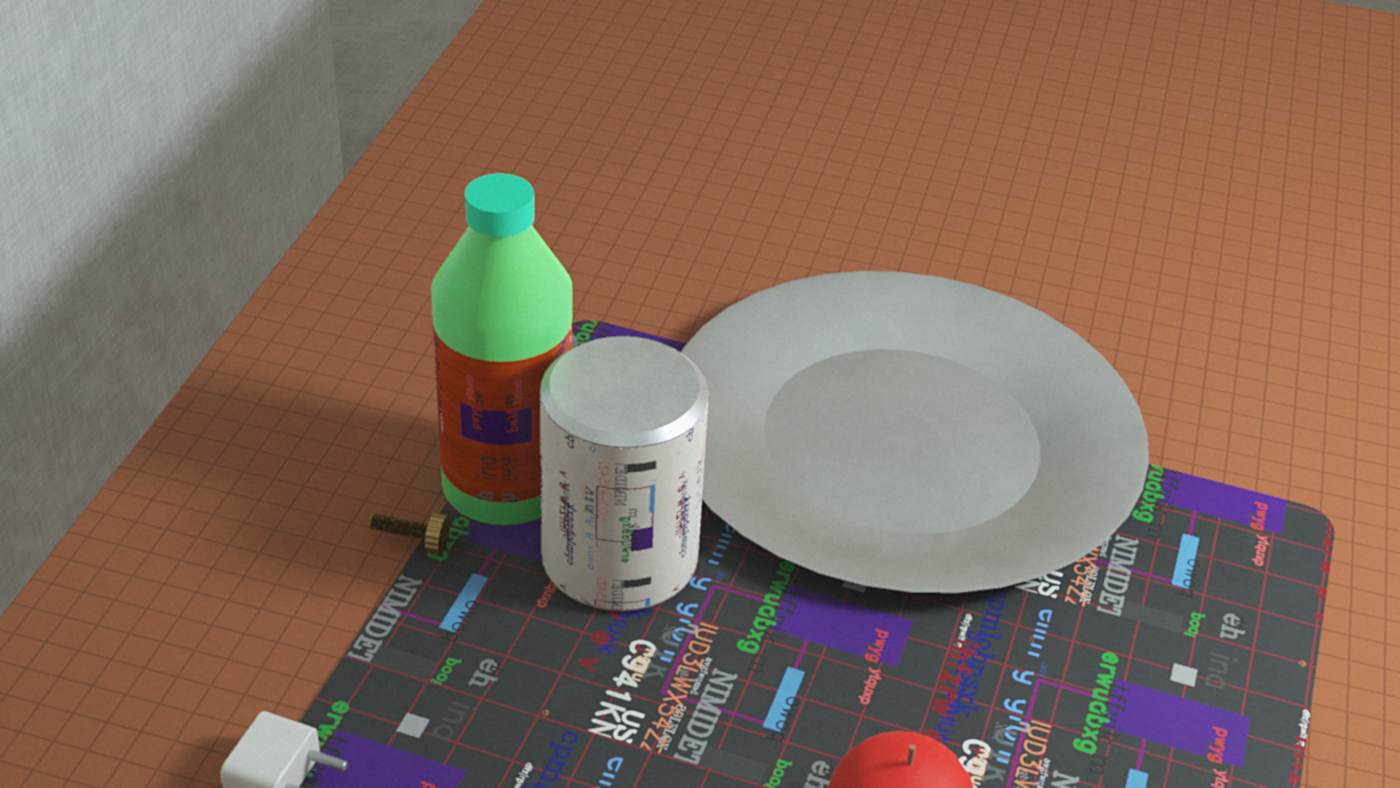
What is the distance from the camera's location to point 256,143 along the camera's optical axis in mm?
1551

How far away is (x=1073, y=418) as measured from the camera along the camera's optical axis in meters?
0.98

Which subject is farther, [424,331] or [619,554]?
[424,331]

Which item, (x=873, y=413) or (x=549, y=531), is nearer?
(x=549, y=531)

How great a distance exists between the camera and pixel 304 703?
0.83 metres

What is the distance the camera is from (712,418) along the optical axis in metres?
0.97

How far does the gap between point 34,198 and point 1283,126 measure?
818mm

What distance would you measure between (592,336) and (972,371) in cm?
20.6

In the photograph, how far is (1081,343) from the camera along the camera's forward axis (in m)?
1.02

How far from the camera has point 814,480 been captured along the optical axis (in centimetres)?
94.7

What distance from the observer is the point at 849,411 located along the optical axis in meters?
0.99

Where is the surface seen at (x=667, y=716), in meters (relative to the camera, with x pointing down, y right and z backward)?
(0.142, -0.014, -0.832)

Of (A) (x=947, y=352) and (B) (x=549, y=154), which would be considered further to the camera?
(B) (x=549, y=154)

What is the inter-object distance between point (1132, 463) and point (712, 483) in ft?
0.70

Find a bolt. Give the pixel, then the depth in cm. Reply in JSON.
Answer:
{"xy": [415, 529], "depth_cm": 89.6}

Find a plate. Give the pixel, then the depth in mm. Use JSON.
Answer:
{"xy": [914, 432], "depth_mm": 978}

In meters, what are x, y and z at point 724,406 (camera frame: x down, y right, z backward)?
(0.006, 0.013, -0.976)

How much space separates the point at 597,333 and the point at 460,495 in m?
0.16

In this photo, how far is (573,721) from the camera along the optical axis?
2.716ft
